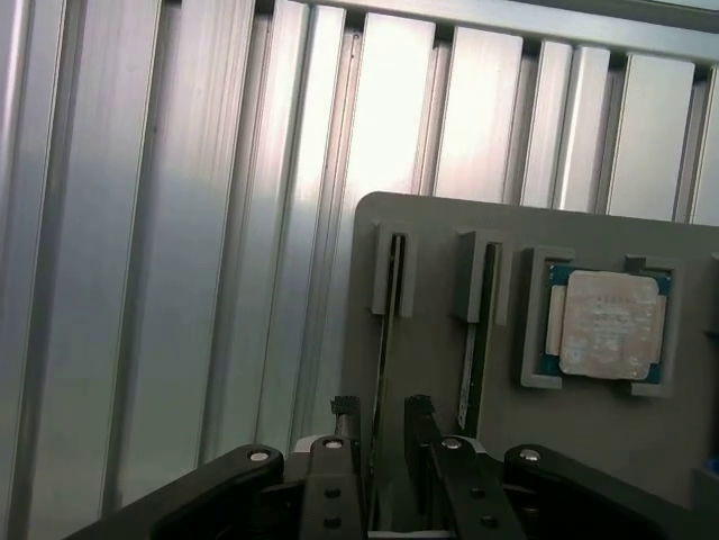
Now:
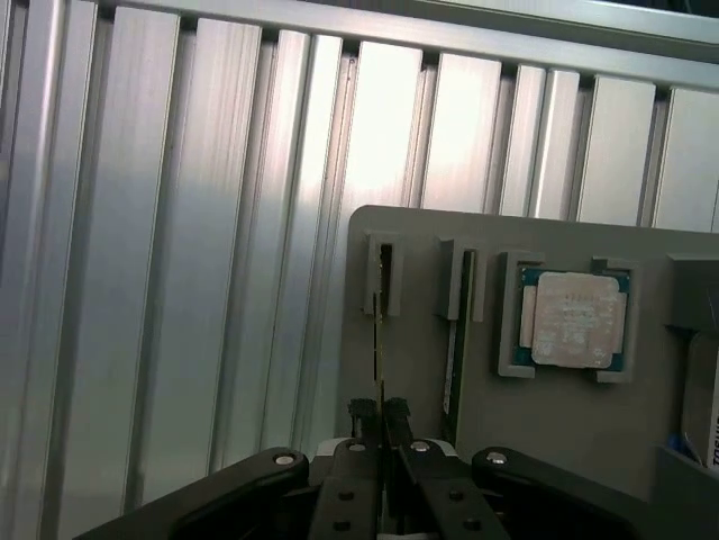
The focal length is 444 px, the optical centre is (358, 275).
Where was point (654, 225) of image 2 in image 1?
[692, 221]
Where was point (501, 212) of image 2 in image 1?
[523, 205]
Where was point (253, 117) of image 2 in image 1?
[246, 97]
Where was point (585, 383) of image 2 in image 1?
[618, 396]
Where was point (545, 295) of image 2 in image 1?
[575, 296]
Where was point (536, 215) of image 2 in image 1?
[562, 208]
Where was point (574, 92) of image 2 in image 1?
[604, 72]
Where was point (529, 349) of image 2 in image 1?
[557, 357]
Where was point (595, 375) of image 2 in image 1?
[630, 387]
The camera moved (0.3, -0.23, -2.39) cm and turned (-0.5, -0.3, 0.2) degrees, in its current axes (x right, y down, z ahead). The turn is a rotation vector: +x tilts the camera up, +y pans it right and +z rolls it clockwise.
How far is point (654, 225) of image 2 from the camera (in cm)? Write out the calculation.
In image 1: (692, 221)
Lens distortion: small
With the camera's turn undone = (692, 221) rotated by (0.5, 0.3, -0.2) degrees = (696, 216)
Disparity in x = 696 - 654 = 42 px
Pixels from centre = 696 - 358 = 338 px
Depth = (focal length × move right - pixels from centre × move ahead) / disparity = (444 × 0.3 - 338 × (-2.39)) / 42 = (133.2 - (-807.82)) / 42 = 941.02 / 42 = 22.4 cm
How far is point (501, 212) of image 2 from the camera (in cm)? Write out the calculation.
In image 1: (523, 205)
Lens distortion: small
With the camera's turn undone = (523, 205) rotated by (0.5, 0.3, -0.2) degrees = (526, 200)
Disparity in x = 526 - 501 = 25 px
Pixels from centre = 526 - 358 = 168 px
Depth = (focal length × move right - pixels from centre × move ahead) / disparity = (444 × 0.3 - 168 × (-2.39)) / 25 = (133.2 - (-401.52)) / 25 = 534.72 / 25 = 21.4 cm
